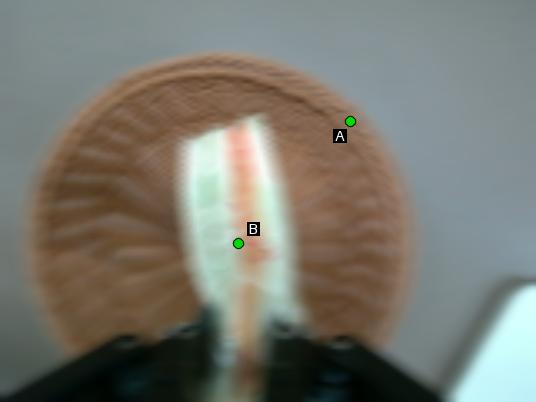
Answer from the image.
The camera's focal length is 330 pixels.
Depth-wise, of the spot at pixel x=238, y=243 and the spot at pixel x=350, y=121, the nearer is the spot at pixel x=238, y=243.
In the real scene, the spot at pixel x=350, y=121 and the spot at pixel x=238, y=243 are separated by 136 millimeters, point to point.
